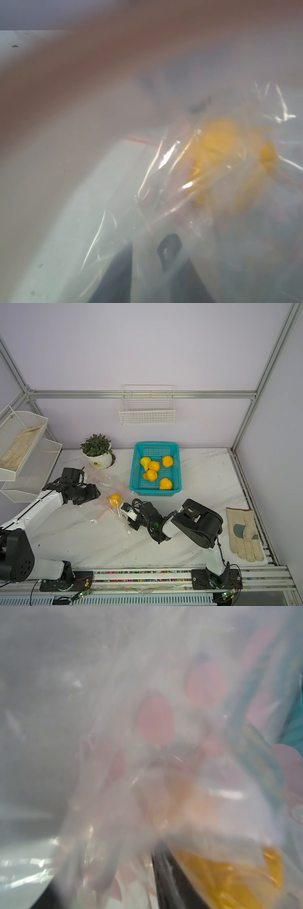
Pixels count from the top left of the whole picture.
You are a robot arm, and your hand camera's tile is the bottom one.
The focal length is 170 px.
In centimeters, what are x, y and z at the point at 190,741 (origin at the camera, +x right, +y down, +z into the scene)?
(2.6, -1.0, 12.5)

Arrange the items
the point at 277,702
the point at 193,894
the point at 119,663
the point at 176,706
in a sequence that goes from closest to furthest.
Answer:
the point at 193,894 < the point at 119,663 < the point at 176,706 < the point at 277,702

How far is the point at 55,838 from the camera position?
0.094 meters

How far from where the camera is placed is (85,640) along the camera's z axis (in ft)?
0.246

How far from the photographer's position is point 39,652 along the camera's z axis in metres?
0.066

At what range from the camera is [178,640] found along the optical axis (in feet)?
0.330

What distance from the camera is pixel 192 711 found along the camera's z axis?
0.120 metres

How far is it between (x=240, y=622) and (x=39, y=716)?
13.8 centimetres

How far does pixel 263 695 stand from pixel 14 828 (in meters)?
0.200

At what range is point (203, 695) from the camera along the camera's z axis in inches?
4.83

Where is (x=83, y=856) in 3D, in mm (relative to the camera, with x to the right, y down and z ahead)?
(-40, 53, 94)

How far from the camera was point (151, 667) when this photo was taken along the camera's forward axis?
96 mm

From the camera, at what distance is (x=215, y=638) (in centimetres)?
11.5

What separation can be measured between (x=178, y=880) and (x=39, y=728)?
8.7cm

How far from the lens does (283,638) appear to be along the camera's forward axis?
0.152 meters

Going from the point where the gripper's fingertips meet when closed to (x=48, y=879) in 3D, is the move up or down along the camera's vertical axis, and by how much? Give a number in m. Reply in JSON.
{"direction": "down", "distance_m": 0.022}

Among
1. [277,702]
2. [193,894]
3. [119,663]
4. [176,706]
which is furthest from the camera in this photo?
[277,702]

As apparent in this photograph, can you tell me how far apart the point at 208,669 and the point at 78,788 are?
0.109 meters

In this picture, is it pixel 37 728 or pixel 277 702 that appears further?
pixel 277 702

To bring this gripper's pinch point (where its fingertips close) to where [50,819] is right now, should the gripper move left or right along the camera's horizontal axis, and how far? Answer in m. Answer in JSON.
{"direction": "left", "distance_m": 0.041}

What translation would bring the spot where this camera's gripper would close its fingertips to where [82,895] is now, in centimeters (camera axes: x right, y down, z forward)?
(-2.4, 2.6, 0.0)

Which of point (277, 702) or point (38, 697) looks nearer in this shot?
point (38, 697)

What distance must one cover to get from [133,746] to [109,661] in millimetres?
45

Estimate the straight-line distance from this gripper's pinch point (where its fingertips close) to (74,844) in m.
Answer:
0.032

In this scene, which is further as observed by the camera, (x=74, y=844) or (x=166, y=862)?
(x=74, y=844)

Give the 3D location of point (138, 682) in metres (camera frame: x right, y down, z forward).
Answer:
(-0.008, -0.039, 0.094)

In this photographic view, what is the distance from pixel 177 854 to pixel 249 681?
0.438 ft
